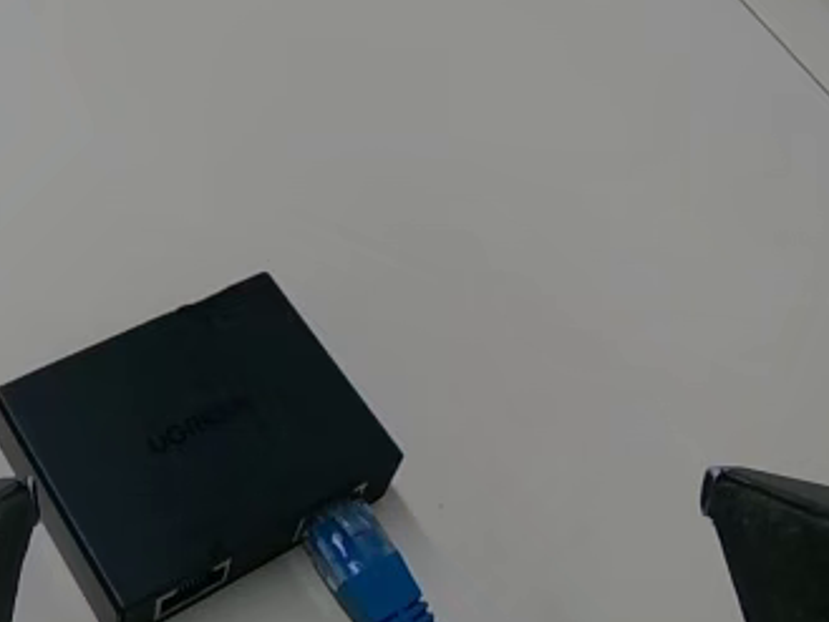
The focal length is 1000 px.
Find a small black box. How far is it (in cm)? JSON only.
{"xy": [182, 441], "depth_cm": 16.2}
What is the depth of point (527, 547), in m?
0.179
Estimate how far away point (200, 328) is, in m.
0.174
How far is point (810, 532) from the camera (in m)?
0.082
